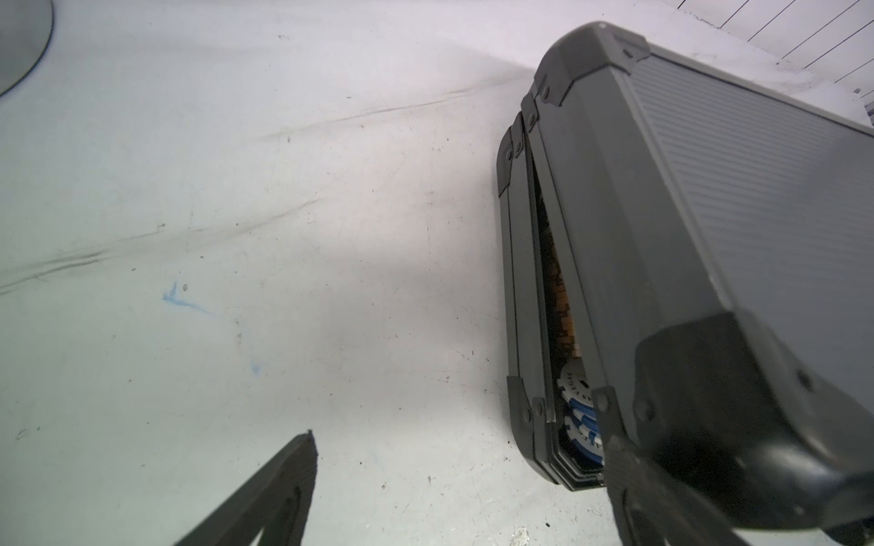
Measured against the claw, the case at (708, 188) lies right.
Viewed through the wrist-mounted camera, the case at (708, 188) is displaced vertically from the gripper's boresight by 6.0 cm up.
